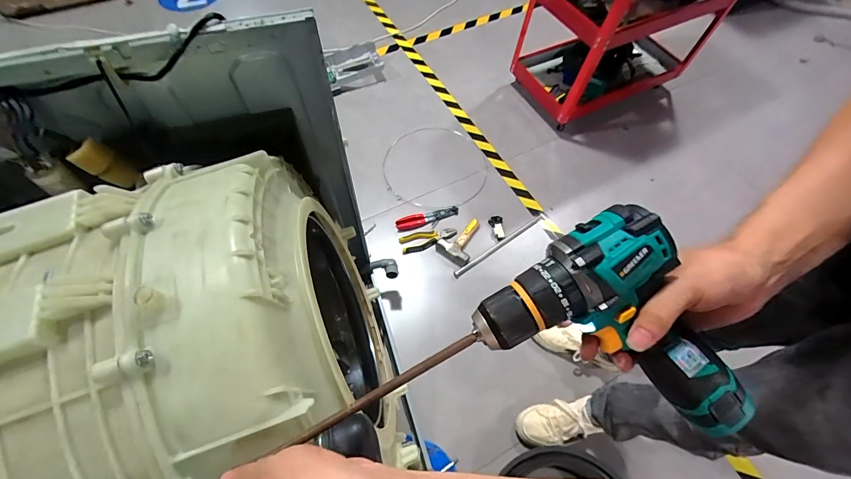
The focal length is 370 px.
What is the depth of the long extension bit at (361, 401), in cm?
28.3
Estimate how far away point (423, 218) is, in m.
1.244
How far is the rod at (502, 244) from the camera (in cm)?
121.2
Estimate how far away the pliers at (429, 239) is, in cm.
121.1
